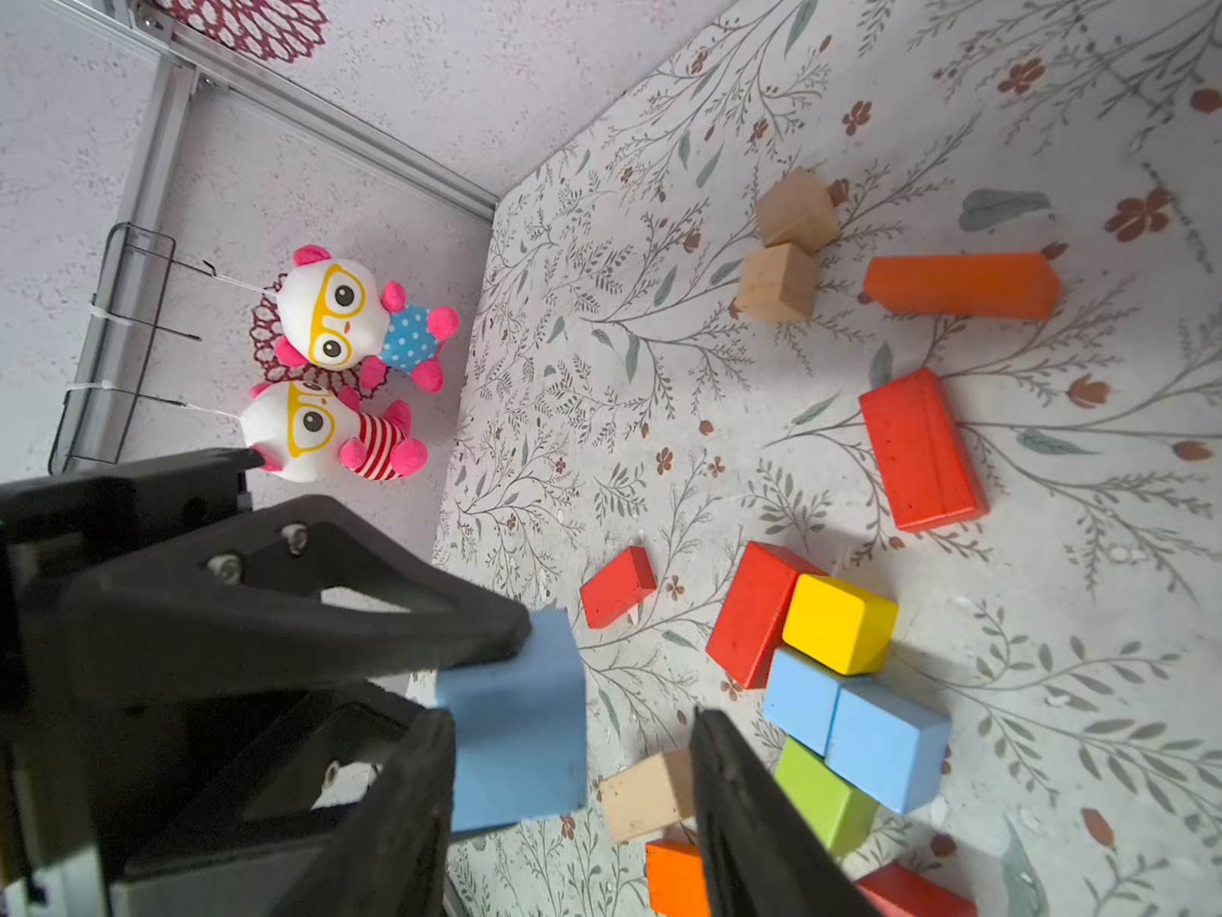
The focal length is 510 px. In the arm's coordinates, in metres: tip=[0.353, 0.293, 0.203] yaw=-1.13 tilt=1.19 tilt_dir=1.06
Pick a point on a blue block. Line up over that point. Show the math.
Blue block: at (887, 740)
Spot straight below the gripper: (979, 713)
Error right in the image: about -0.020 m
Error up in the image: about -0.008 m
Image right, in the arm's axes = (cos(yaw), sin(yaw)) = (cos(-1.13), sin(-1.13)) = (0.427, -0.904)
Image up, in the arm's axes = (-sin(yaw), cos(yaw)) = (0.904, 0.427)
Move = error right * image right + error up * image up = -0.020 * (0.427, -0.904) + (-0.008) * (0.904, 0.427) = (-0.016, 0.015) m
New position = tip + move = (0.353, 0.293) + (-0.016, 0.015) = (0.337, 0.308) m
Distance to move = sqrt((-0.016)^2 + 0.015^2) = 0.022 m
Lined up before moving (within 0.02 m)? 0.022 >= 0.02, so no
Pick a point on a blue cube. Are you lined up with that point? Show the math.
Blue cube: at (800, 698)
Spot straight below the gripper: (979, 713)
Error right in the image: about -0.052 m
Error up in the image: about 0.004 m
Image right, in the arm's axes = (cos(yaw), sin(yaw)) = (cos(-1.13), sin(-1.13)) = (0.427, -0.904)
Image up, in the arm's axes = (-sin(yaw), cos(yaw)) = (0.904, 0.427)
Move = error right * image right + error up * image up = -0.052 * (0.427, -0.904) + 0.004 * (0.904, 0.427) = (-0.019, 0.049) m
New position = tip + move = (0.353, 0.293) + (-0.019, 0.049) = (0.334, 0.342) m
Distance to move = sqrt((-0.019)^2 + 0.049^2) = 0.053 m
Lined up (within 0.02 m)? 0.053 >= 0.02, so no
